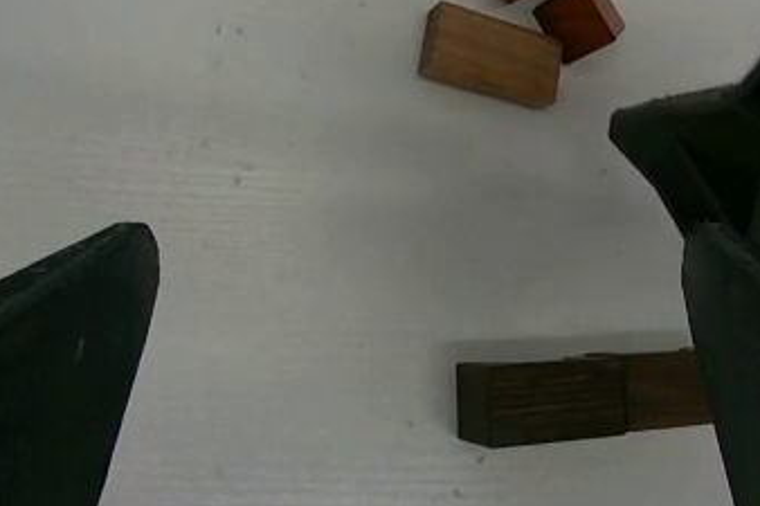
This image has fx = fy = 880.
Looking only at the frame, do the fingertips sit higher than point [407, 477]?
yes

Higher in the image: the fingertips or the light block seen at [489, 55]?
the light block seen at [489, 55]

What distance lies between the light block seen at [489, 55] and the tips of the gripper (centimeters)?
23.1

